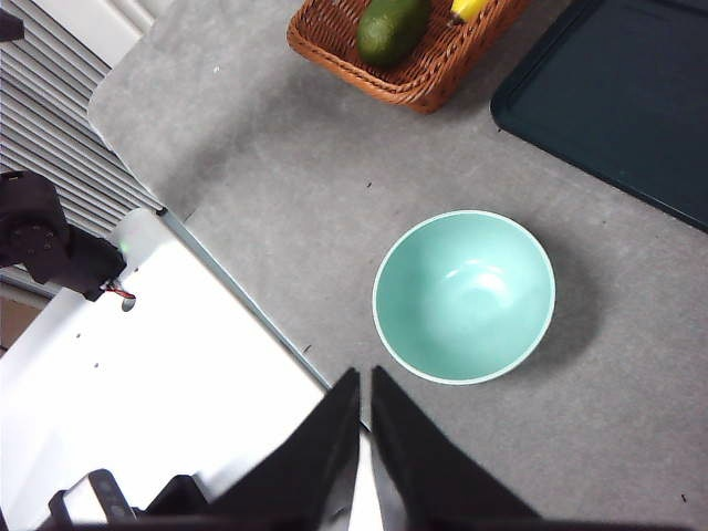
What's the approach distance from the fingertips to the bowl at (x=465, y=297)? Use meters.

0.238 meters.

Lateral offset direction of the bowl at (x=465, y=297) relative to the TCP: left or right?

Right.

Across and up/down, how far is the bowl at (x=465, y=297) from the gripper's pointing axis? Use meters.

0.077 meters right / 0.088 meters down.

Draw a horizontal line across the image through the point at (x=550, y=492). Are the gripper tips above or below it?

Above.

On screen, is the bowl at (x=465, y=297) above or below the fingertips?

Above.

